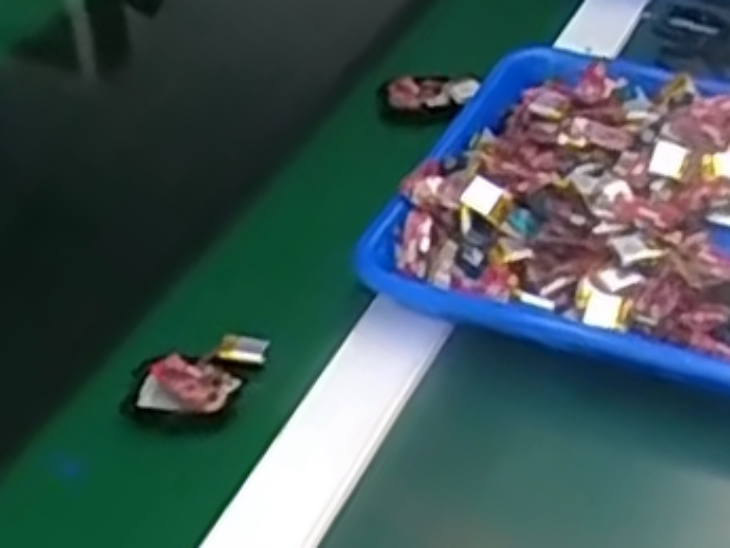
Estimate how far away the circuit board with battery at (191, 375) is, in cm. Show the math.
Opposite edges: (129, 402), (267, 359)
True span ≈ 6.4 cm
Apparent span = √((267 − 129)² + (402 − 359)²) = 145 px
Focal length ≈ 1350 px
Distance from the camera = focal length × true span / apparent span = 1350 × 6.4 / 145 = 59.6 cm
